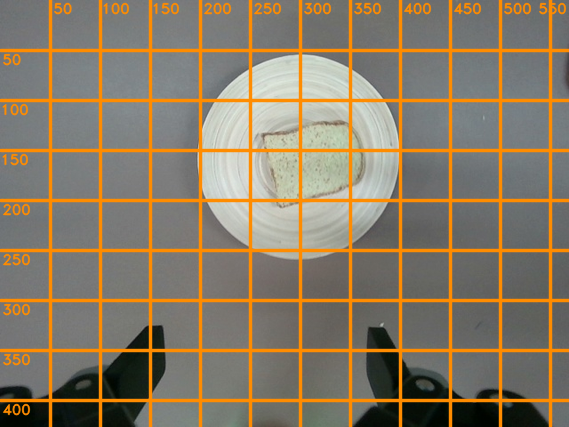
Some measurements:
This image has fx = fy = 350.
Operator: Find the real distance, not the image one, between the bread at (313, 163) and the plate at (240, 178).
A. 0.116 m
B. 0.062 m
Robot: A. 0.116 m
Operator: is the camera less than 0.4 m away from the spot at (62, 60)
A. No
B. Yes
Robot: A. No
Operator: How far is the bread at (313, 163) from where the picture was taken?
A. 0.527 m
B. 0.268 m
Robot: A. 0.527 m
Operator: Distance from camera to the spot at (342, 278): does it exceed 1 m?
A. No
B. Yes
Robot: A. No
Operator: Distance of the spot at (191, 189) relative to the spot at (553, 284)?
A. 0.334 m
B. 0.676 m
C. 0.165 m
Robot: B. 0.676 m
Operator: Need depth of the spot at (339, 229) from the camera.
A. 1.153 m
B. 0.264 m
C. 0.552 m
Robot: C. 0.552 m
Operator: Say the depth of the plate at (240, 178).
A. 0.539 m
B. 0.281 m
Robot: A. 0.539 m
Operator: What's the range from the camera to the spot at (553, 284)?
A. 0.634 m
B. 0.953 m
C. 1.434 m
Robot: A. 0.634 m
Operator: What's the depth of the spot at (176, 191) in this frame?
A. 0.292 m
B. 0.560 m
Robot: B. 0.560 m
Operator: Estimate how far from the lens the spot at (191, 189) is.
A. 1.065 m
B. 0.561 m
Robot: B. 0.561 m
